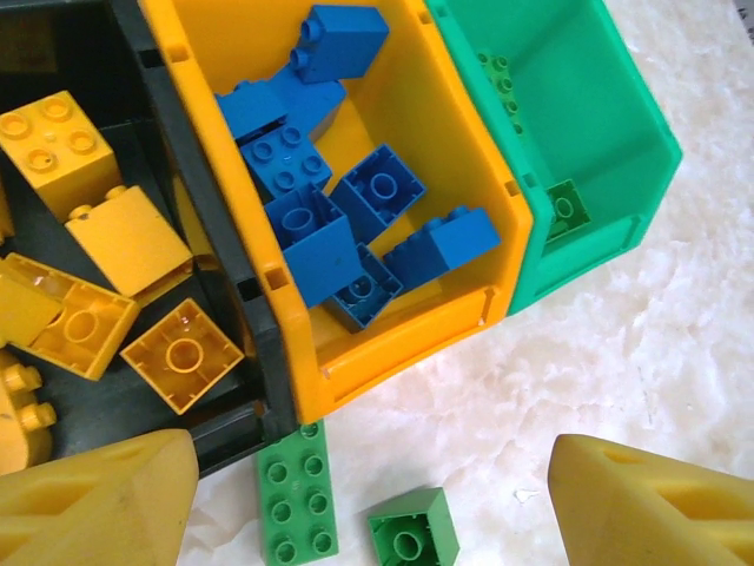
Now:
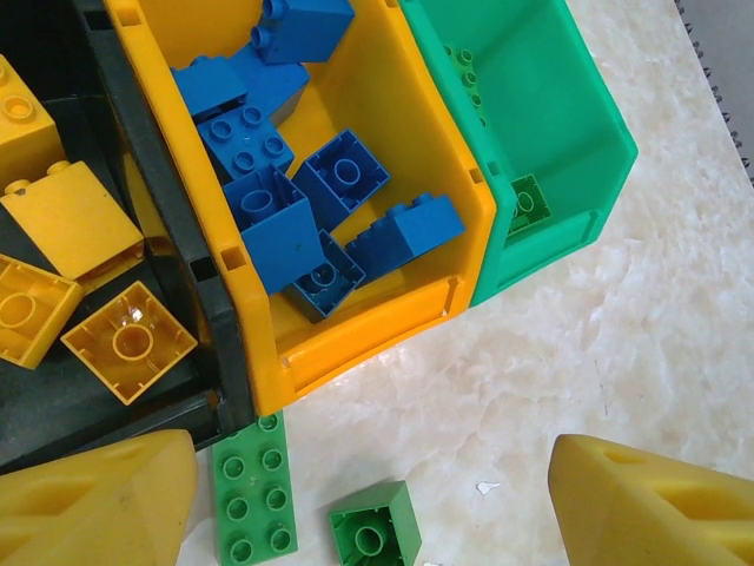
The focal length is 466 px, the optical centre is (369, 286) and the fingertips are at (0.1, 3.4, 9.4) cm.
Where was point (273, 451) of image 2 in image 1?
[315, 457]
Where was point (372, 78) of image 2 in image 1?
[408, 92]
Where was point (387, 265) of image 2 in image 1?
[423, 277]
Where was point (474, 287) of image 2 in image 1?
[511, 297]
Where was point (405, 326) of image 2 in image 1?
[443, 335]
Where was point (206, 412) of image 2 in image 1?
[252, 420]
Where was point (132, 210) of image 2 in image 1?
[181, 229]
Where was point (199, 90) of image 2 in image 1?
[242, 114]
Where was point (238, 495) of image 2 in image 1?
[282, 499]
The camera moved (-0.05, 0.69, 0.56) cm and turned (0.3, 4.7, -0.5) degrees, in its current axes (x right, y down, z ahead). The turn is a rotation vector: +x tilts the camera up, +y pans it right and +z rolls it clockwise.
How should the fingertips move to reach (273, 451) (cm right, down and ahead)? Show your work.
Same point in image 1: (315, 457)
Lens distortion: small, but the shift is too small to rely on once the turn is undone
Estimated depth ~ 19.6 cm
Right of the camera = (x - centre x) * depth / focal length = (273 - 369) * 19.6 / 466 = -4.0 cm
Down from the camera = (y - centre y) * depth / focal length = (451 - 286) * 19.6 / 466 = 6.9 cm
From the fingertips = (right, down, depth) - fingertips = (-4.0, 6.9, 19.6) - (0.1, 3.4, 9.4) = (-4.1, 3.5, 10.2) cm
Would the fingertips close on that exact spot? no
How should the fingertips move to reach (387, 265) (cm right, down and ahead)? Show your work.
Same point in image 1: (423, 277)
Lens distortion: small
With the camera's turn undone = (423, 277) rotated by (-0.3, -4.7, 0.5) degrees = (385, 280)
Parallax in y = 280 - 265 = 15 px
Pixels from centre = 280 - 286 = -6 px
Depth = (focal length * move down - pixels from centre * move ahead) / parallax = (466 * 0.69 - (-6) * 0.56) / 15 = (321.54 - (-3.36)) / 15 = 324.9 / 15 = 21.7 cm
Right of the camera = (x - centre x) * depth / focal length = (387 - 369) * 21.7 / 466 = 0.8 cm
Down from the camera = (y - centre y) * depth / focal length = (265 - 286) * 21.7 / 466 = -1.0 cm
From the fingertips = (right, down, depth) - fingertips = (0.8, -1.0, 21.7) - (0.1, 3.4, 9.4) = (0.7, -4.4, 12.3) cm
Would the fingertips close on that exact spot? no
